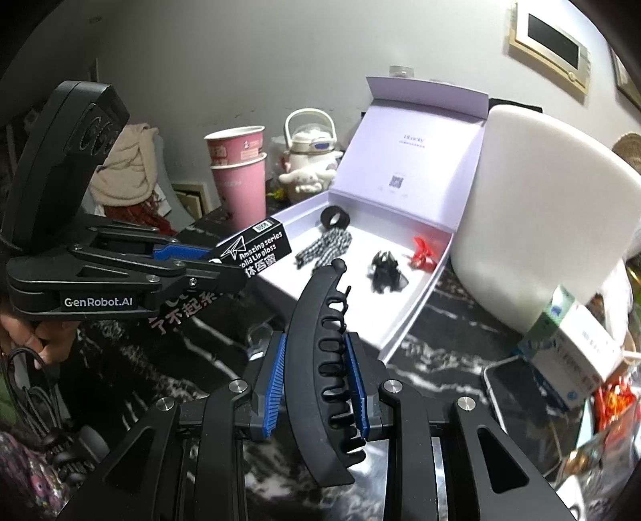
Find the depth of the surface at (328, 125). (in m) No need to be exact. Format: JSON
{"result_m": 0.41}
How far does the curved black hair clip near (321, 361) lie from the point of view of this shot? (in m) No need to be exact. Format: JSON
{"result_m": 0.11}
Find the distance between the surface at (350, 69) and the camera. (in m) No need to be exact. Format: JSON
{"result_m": 0.46}
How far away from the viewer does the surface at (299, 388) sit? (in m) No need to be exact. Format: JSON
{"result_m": 0.10}
